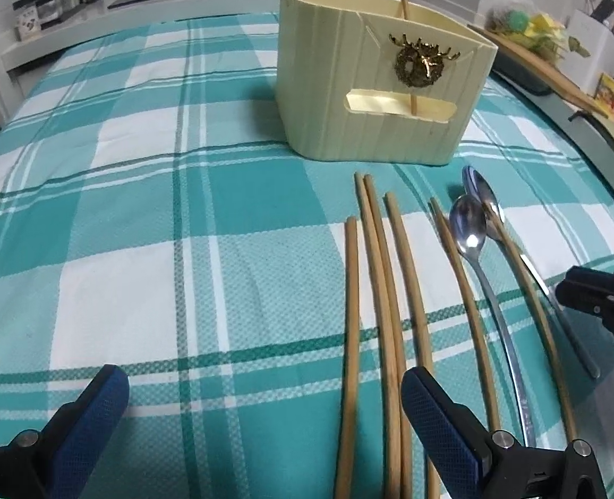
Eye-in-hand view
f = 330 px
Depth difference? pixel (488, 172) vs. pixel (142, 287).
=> Approx. 0.122 m.
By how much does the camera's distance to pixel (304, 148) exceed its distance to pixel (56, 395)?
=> Approx. 0.128 m.
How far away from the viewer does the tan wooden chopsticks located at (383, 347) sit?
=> Approx. 0.163 m.
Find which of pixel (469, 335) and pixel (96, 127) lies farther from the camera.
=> Pixel (96, 127).
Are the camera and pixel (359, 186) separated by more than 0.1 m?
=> Yep.
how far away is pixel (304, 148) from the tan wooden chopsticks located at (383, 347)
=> Approx. 0.161 m.
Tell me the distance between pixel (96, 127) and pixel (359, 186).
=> Approx. 0.259 m.
